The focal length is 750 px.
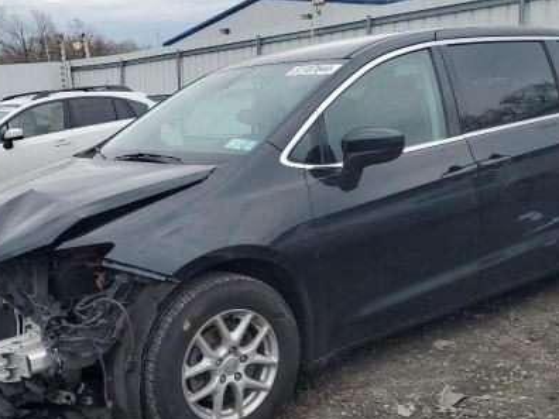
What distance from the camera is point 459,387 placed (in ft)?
13.0

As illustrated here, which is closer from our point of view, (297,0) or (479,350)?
(479,350)

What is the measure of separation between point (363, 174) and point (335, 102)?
40 cm

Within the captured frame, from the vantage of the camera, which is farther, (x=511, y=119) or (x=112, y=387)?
(x=511, y=119)

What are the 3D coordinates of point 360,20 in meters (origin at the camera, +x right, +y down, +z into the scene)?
(1.44, -3.35, 13.52)

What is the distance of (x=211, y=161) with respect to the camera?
375 cm

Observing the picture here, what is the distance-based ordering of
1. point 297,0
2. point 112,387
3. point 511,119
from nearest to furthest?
point 112,387, point 511,119, point 297,0

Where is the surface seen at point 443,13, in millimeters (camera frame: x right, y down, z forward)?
(2586, -3076, 11956)

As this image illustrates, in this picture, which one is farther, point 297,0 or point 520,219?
point 297,0

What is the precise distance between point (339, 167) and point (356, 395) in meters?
1.21

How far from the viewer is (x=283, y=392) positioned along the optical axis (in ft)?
11.7

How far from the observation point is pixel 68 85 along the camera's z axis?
87.4 feet

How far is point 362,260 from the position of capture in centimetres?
383

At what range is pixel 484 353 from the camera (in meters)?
4.41

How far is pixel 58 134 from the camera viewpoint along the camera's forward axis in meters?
9.91

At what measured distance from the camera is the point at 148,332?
3.17 m

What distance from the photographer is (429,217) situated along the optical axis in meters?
4.08

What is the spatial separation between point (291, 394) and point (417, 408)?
0.64 meters

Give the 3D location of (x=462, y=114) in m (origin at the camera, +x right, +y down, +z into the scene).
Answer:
(1.07, -0.55, 4.40)

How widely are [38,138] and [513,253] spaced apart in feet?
22.8

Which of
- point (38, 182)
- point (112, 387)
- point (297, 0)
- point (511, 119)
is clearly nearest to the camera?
point (112, 387)

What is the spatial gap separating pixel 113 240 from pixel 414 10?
1023 centimetres

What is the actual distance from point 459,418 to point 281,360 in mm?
933
